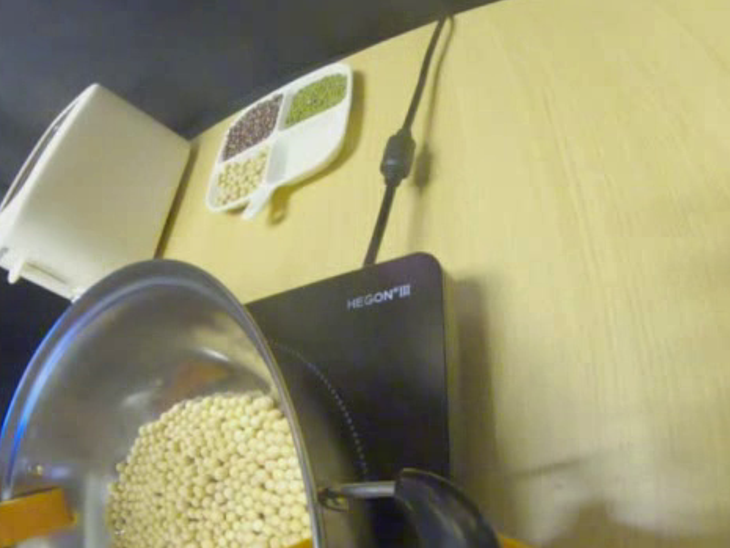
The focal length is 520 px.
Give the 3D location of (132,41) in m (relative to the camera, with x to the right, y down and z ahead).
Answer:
(-0.258, -0.298, 0.458)

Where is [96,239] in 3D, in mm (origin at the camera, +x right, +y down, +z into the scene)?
(-220, -38, 371)

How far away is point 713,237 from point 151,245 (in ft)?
1.31

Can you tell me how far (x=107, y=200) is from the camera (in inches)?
15.22

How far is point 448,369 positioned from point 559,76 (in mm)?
179

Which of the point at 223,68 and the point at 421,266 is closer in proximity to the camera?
the point at 421,266

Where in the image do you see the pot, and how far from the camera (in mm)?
[107, 390], 266 mm

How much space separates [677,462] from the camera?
121mm

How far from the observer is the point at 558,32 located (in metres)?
0.24

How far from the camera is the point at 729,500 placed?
4.15 inches

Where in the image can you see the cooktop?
(382, 365)

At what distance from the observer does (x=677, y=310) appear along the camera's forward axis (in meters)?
0.14

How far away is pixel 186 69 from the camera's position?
504 millimetres

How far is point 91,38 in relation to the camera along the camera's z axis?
0.44 metres

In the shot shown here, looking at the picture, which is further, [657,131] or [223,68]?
[223,68]

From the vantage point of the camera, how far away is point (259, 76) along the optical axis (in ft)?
1.70

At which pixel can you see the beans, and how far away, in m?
(206, 498), 0.222 m

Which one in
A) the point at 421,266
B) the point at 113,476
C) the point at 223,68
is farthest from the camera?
the point at 223,68

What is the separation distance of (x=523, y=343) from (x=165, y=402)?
0.21 metres

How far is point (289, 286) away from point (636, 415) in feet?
0.61
